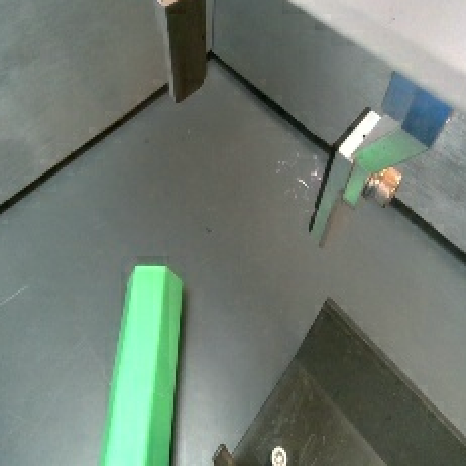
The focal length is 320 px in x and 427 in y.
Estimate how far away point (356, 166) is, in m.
0.103
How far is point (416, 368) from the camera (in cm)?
22.4
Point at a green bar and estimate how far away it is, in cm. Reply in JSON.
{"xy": [140, 420], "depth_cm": 17.6}
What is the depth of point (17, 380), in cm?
22.1
